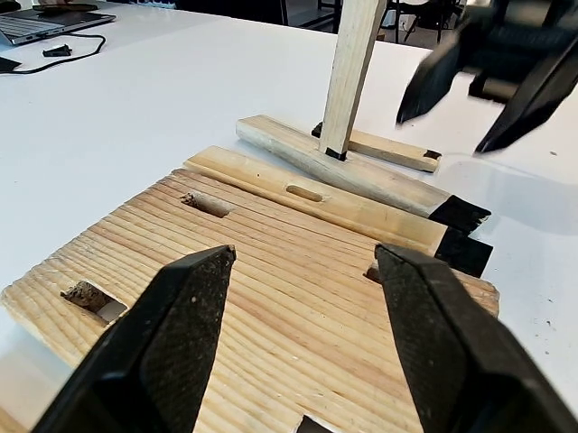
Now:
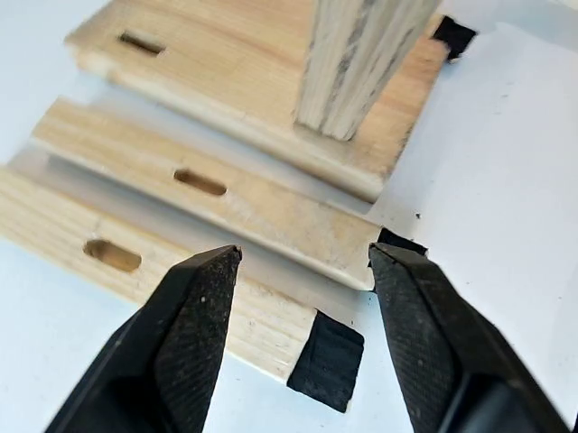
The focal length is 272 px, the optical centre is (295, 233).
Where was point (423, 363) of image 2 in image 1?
on the gripper
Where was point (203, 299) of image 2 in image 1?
on the gripper
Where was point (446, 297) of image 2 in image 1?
on the gripper
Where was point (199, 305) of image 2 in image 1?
on the gripper
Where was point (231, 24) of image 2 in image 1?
[193, 245]
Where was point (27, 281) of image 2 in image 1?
out of view
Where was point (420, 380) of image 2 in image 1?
on the gripper
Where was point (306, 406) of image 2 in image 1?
out of view
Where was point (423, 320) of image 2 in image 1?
on the gripper
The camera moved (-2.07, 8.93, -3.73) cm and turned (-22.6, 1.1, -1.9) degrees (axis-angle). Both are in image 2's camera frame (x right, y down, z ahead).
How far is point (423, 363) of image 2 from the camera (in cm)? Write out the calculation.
In image 1: it moves with the camera, so can't triangulate
Depth by eye ≈ 6.3 cm
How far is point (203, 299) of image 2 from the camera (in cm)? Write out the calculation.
In image 1: it moves with the camera, so can't triangulate
Depth by eye ≈ 7.0 cm
